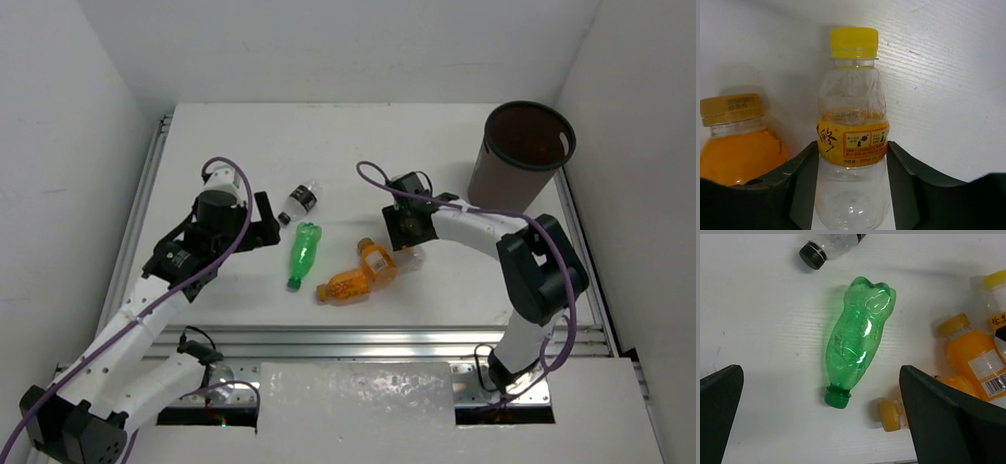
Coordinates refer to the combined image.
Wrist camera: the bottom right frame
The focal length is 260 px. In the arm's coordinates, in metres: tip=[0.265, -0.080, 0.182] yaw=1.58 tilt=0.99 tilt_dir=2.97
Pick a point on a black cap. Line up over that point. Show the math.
Black cap: pixel (813, 255)
Where the gripper would land: (790, 366)
Error right in the image ≈ 0.022 m
Error up in the image ≈ 0.128 m
Image right, in the arm's axes = (cos(yaw), sin(yaw)) = (cos(1.58), sin(1.58)) = (-0.009, 1.000)
Image up, in the arm's axes = (-sin(yaw), cos(yaw)) = (-1.000, -0.009)
Move = error right × image right + error up × image up = 0.022 × (-0.009, 1.000) + 0.128 × (-1.000, -0.009) = (-0.128, 0.021) m
New position = tip + move = (0.265, -0.080) + (-0.128, 0.021) = (0.137, -0.059) m
Distance to move = √((-0.128)² + 0.021²) = 0.130 m
Lined up before the move (within 0.02 m)? 0.130 ≥ 0.02, so no
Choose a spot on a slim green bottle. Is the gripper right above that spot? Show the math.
Slim green bottle: pixel (858, 338)
Where the gripper would land: (790, 366)
Error right in the image ≈ 0.070 m
Error up in the image ≈ 0.030 m
Image right, in the arm's axes = (cos(yaw), sin(yaw)) = (cos(1.58), sin(1.58)) = (-0.009, 1.000)
Image up, in the arm's axes = (-sin(yaw), cos(yaw)) = (-1.000, -0.009)
Move = error right × image right + error up × image up = 0.070 × (-0.009, 1.000) + 0.030 × (-1.000, -0.009) = (-0.031, 0.070) m
New position = tip + move = (0.265, -0.080) + (-0.031, 0.070) = (0.234, -0.010) m
Distance to move = √((-0.031)² + 0.070²) = 0.077 m
Lined up (within 0.02 m)? 0.077 ≥ 0.02, so no
